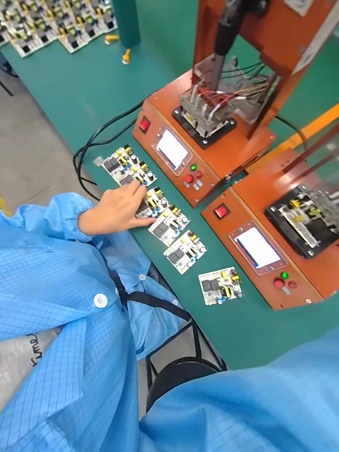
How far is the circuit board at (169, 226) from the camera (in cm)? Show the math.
Opposite edges: (180, 210), (156, 238)
True size ≈ 8.3 cm
Size in pixels = √((180 - 156)² + (238 - 210)²) = 37 px
Focal length ≈ 170 px
Distance = focal length × true size / size in pixels = 170 × 8.3 / 37 = 38.1 cm
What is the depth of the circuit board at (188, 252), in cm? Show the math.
Opposite edges: (171, 264), (199, 238)
True size ≈ 8.2 cm
Size in pixels = √((199 - 171)² + (264 - 238)²) = 38 px
Distance = focal length × true size / size in pixels = 170 × 8.2 / 38 = 36.7 cm
